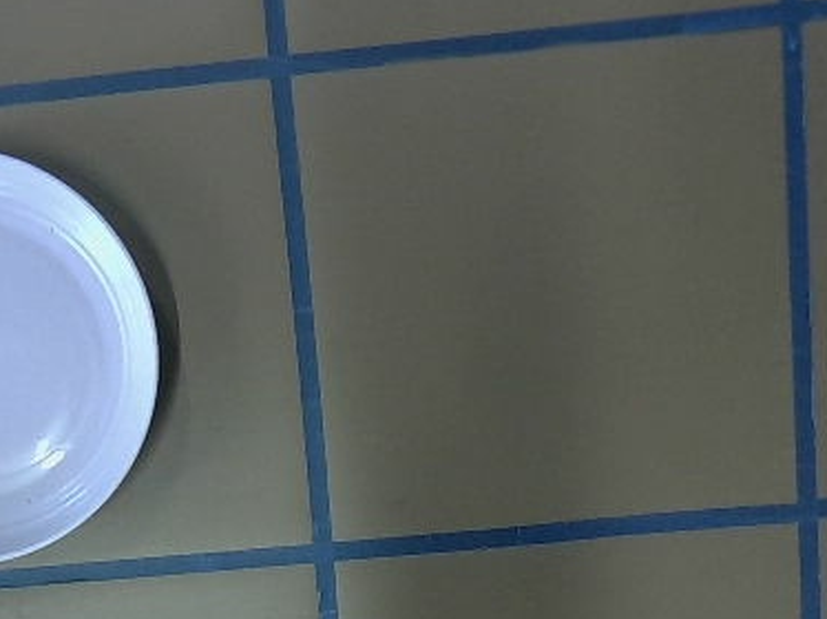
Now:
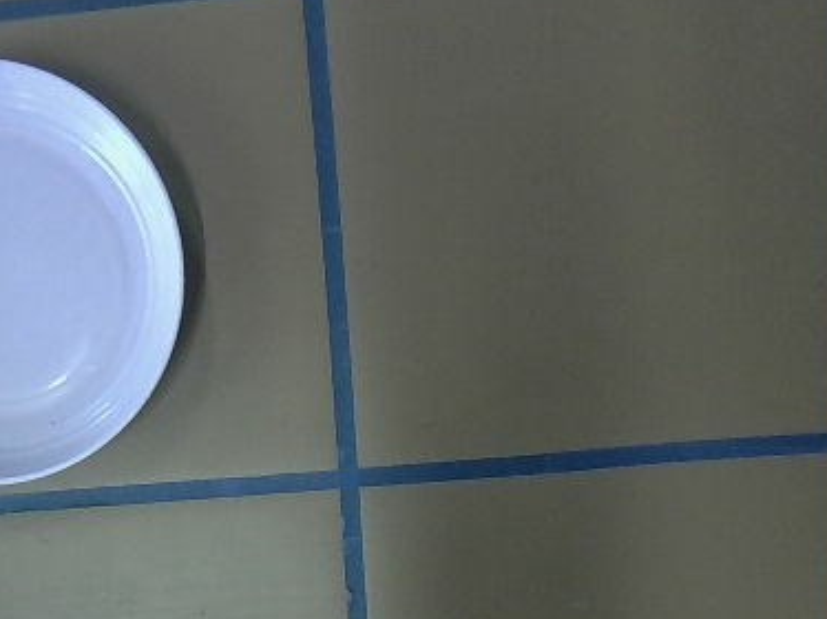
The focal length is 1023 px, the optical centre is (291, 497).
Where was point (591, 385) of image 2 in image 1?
[560, 459]
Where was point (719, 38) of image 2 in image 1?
[677, 124]
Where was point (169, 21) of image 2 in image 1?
[142, 109]
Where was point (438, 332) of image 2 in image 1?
[410, 409]
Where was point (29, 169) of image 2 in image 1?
[6, 253]
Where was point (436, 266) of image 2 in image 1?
[406, 345]
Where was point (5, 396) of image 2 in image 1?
out of view
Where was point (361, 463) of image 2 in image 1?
[335, 537]
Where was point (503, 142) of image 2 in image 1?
[469, 225]
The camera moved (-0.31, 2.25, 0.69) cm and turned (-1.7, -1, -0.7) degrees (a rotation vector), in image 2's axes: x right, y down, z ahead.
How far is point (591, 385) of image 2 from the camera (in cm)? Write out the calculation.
Same point in image 1: (560, 459)
Lens distortion: small
Corrected for the turn = (560, 459) rotated by (1.7, 1, 0.7) degrees = (580, 432)
Shift in y = 432 - 385 = 47 px
Pixels from centre = 432 - 497 = -65 px
Depth = (focal length · move down - pixels from centre · move ahead) / shift = (1023 · 2.25 - (-65) · 0.69) / 47 = (2301.75 - (-44.85)) / 47 = 2346.6 / 47 = 49.9 cm
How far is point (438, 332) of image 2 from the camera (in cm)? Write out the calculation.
Same point in image 1: (410, 409)
Lens distortion: small
Corrected for the turn = (410, 409) rotated by (1.7, 1, 0.7) degrees = (430, 380)
Shift in y = 380 - 332 = 48 px
Pixels from centre = 380 - 497 = -117 px
Depth = (focal length · move down - pixels from centre · move ahead) / shift = (1023 · 2.25 - (-117) · 0.69) / 48 = (2301.75 - (-80.73)) / 48 = 2382.48 / 48 = 49.6 cm
